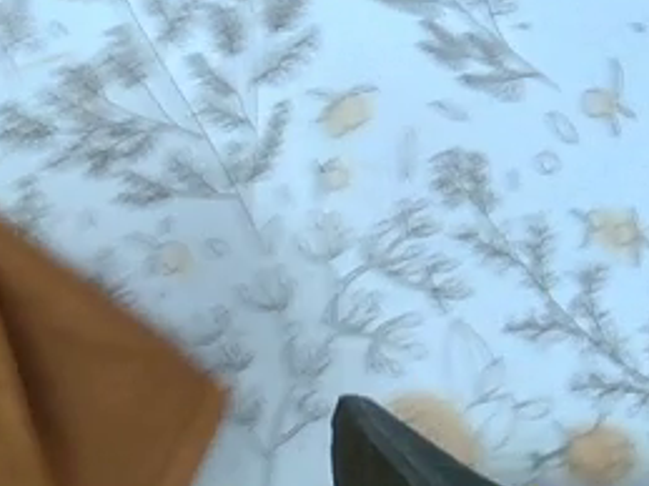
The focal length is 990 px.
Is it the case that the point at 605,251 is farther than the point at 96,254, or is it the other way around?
the point at 605,251

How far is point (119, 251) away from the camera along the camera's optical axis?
29.5 cm

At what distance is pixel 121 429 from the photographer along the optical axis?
281mm

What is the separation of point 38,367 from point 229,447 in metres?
0.06

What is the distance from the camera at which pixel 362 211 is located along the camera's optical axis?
30.6 cm

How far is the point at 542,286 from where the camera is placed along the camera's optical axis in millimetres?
313

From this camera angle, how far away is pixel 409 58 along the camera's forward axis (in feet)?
1.01

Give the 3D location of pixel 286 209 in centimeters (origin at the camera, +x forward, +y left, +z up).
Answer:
(30.3, 1.2, 1.0)

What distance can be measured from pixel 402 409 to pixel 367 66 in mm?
104

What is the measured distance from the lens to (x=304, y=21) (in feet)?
1.00

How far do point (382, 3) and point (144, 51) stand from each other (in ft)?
0.24

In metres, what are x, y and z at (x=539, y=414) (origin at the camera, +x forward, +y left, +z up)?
(0.312, -0.064, -0.052)

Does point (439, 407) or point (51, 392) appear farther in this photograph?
point (439, 407)

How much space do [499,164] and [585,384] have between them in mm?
71

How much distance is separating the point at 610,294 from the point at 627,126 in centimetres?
5.0

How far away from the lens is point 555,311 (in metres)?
0.31

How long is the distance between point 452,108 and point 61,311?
0.13 meters

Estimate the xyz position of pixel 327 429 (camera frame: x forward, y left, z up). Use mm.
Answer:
(303, 0, -57)

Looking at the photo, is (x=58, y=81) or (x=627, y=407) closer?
(x=58, y=81)

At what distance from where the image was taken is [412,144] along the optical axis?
1.011ft

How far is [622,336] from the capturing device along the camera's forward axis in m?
0.32
